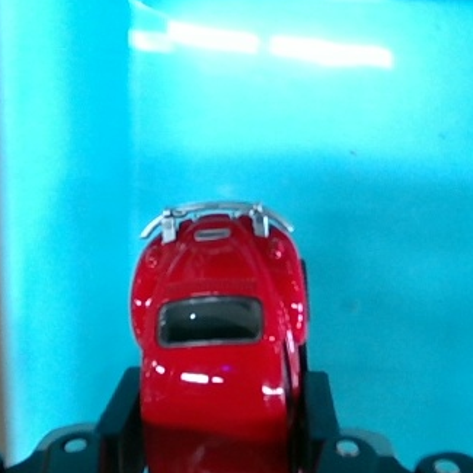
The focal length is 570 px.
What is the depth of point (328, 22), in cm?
25.2
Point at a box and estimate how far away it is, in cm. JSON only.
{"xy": [462, 69], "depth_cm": 25.2}
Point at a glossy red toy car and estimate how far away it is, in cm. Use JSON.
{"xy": [220, 306], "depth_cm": 12.9}
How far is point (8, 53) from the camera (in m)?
0.17
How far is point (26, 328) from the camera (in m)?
0.19
